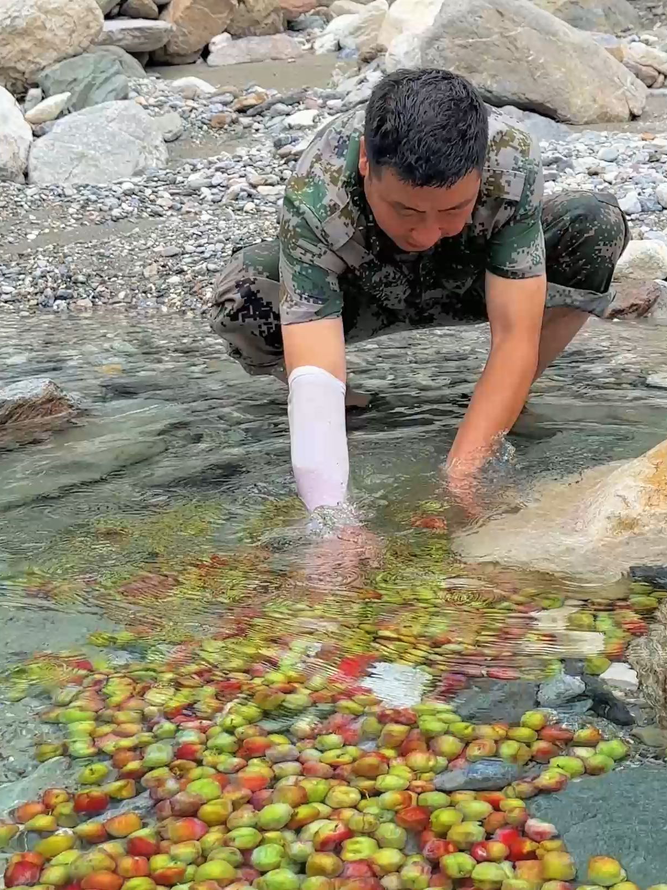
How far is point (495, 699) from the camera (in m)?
2.37
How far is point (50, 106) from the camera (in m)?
9.66
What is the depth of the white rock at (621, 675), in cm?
242.2
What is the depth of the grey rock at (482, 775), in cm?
210.9
